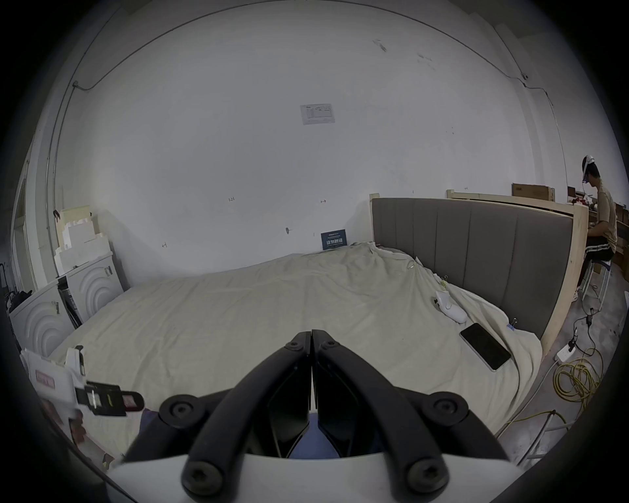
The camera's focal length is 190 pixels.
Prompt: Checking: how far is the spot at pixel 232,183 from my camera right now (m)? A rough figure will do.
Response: About 1.11 m

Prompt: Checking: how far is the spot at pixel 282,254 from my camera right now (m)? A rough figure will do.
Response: About 1.28 m

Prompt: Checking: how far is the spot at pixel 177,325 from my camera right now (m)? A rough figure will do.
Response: About 0.56 m

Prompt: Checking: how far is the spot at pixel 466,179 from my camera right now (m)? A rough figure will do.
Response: About 1.34 m

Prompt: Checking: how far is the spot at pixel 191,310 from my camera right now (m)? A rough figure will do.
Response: About 0.66 m

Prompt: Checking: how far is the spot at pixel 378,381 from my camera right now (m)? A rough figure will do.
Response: About 0.06 m

